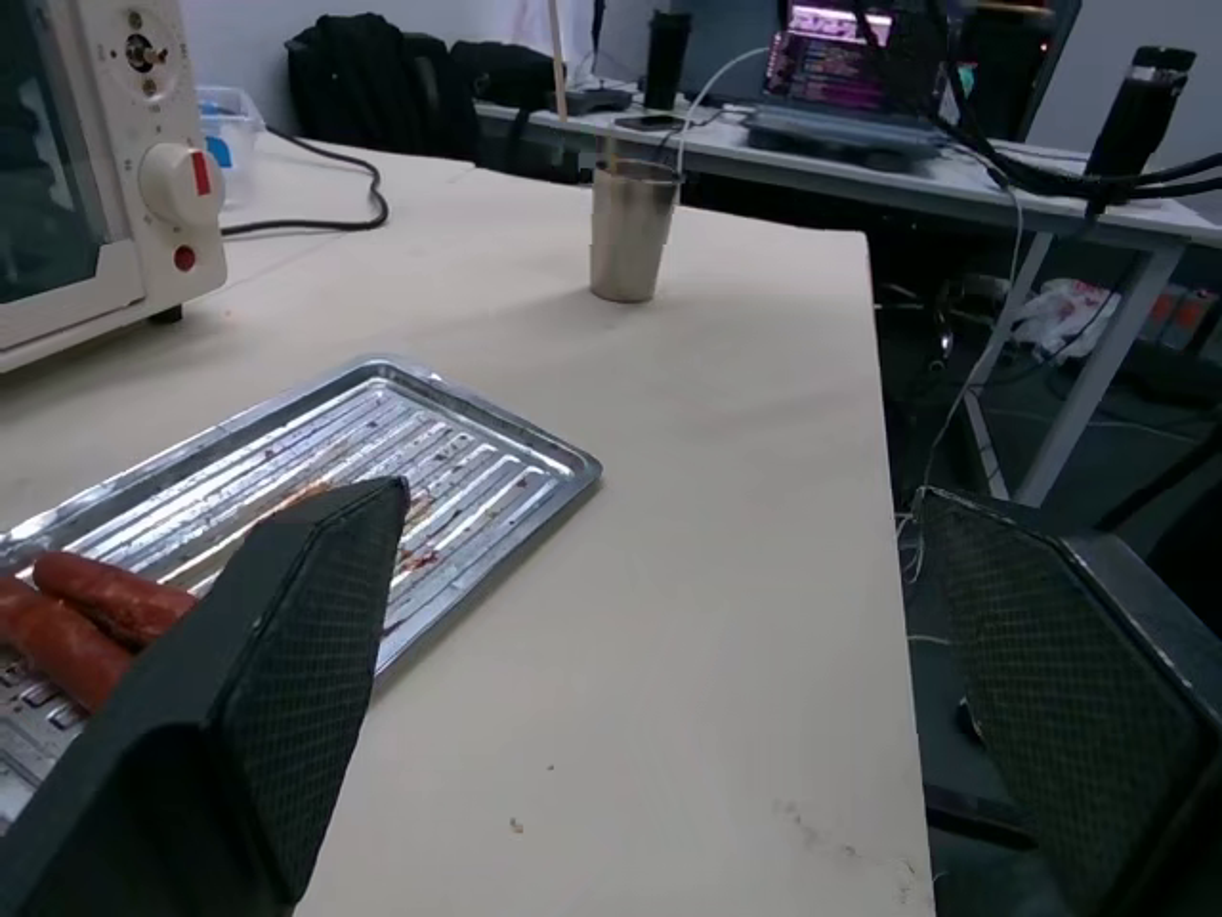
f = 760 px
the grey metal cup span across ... 5.2 cm
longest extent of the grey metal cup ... 9.4 cm
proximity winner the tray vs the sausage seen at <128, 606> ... the sausage
